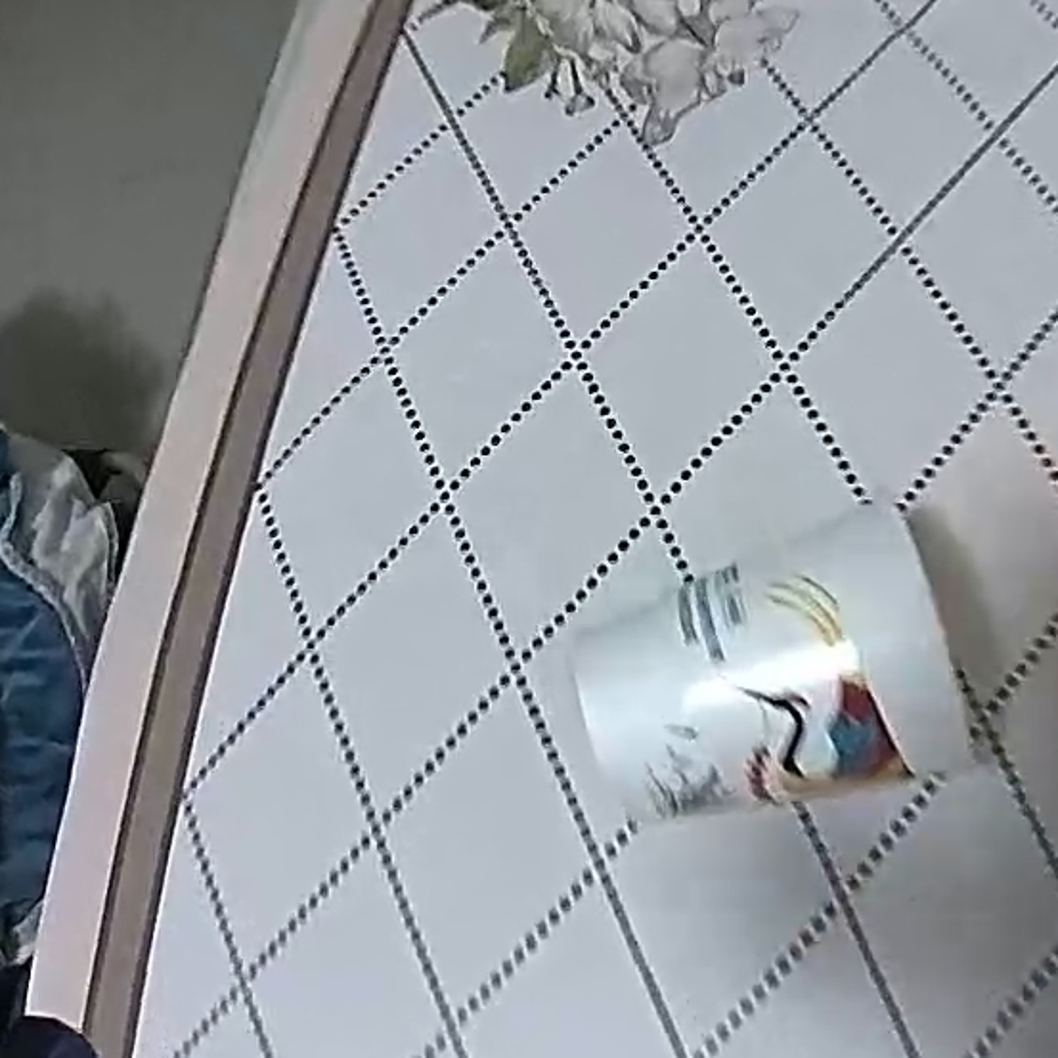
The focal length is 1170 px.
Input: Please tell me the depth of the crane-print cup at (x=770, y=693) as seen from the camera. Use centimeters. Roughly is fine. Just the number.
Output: 30
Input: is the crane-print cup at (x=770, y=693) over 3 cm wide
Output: Yep.
